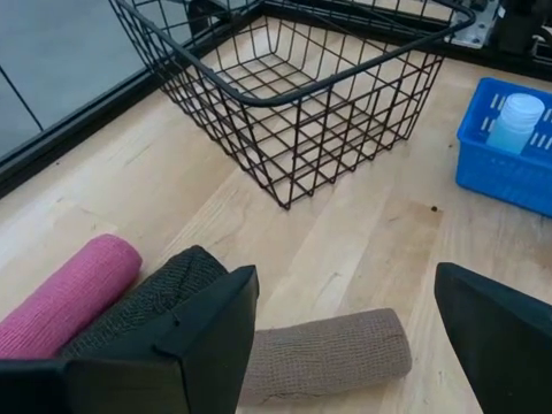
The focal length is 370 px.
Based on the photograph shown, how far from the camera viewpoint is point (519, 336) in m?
0.066

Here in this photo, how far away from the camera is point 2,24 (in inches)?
100.06

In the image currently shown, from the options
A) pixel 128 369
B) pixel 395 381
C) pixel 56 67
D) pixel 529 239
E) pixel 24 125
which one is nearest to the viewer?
pixel 128 369

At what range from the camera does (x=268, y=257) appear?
288 mm

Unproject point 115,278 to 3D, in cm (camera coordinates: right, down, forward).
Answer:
(-10.4, 4.7, 25.4)

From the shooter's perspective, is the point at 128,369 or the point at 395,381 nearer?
the point at 128,369

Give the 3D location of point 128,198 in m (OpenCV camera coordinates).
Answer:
(-0.127, -0.007, 0.335)

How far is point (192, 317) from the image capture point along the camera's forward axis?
73mm

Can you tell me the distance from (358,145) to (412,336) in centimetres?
19.0

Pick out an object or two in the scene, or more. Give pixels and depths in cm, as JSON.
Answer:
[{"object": "pink roll", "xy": [52, 301], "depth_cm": 23.0}, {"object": "brown oblong fabric roll", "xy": [328, 352], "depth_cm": 20.5}, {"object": "black roll", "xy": [145, 300], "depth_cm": 23.4}]

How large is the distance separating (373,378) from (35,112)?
7.080 ft

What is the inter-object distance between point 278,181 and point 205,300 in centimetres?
26.5

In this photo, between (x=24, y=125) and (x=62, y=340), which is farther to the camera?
(x=24, y=125)

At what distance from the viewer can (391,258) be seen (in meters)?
0.281

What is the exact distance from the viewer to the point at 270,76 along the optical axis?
0.465 m

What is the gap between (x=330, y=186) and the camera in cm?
33.4

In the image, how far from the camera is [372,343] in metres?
0.207

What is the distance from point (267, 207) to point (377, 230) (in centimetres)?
9.5
